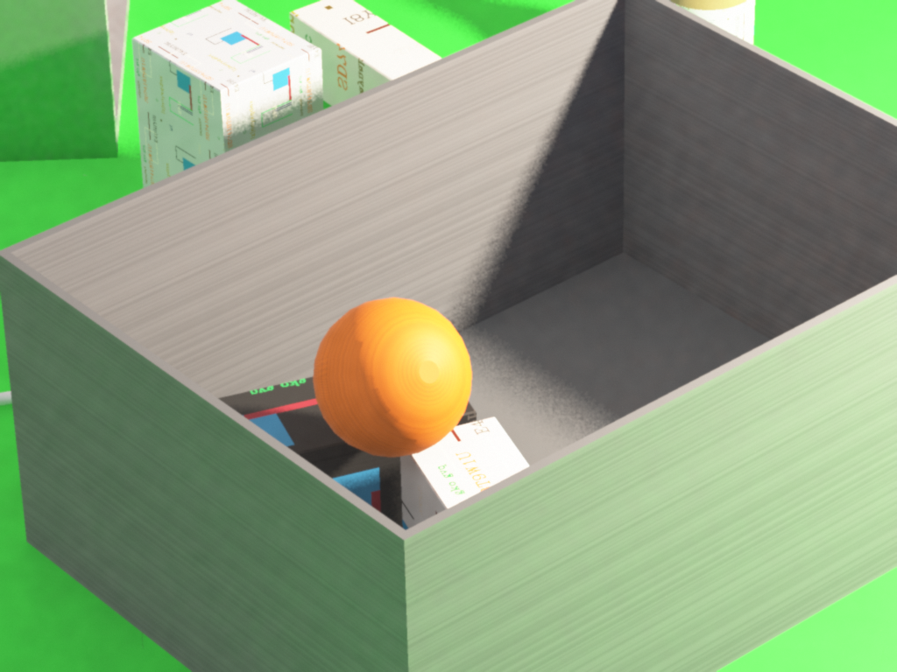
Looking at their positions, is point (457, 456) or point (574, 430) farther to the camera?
point (574, 430)

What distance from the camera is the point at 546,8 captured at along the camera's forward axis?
226.4 centimetres

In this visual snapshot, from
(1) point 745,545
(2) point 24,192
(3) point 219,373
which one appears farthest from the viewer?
(2) point 24,192

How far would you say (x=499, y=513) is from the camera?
1569mm

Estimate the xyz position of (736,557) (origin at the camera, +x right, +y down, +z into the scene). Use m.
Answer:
(0.133, 0.102, 1.698)

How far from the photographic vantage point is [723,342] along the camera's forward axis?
6.397ft

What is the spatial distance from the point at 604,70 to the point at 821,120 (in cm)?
14.9

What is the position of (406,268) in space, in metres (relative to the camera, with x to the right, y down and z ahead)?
(-0.022, -0.035, 1.914)

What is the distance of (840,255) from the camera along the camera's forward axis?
1.878 m

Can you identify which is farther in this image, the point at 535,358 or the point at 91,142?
the point at 91,142

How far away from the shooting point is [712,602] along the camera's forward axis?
1.700 metres

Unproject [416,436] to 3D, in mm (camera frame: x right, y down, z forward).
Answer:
(-15, 46, 1693)

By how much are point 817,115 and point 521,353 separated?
21.2 cm

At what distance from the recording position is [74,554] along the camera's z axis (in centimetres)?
178.5

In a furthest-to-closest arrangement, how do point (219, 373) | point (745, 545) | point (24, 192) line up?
point (24, 192) > point (219, 373) > point (745, 545)

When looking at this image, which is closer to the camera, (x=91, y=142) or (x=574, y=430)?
(x=574, y=430)

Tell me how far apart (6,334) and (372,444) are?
190 mm

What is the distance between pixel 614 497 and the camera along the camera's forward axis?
161.7cm

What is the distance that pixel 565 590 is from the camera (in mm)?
1622

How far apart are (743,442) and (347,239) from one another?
0.975 feet

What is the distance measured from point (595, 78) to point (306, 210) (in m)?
0.195

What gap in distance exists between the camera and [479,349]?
1.949 meters
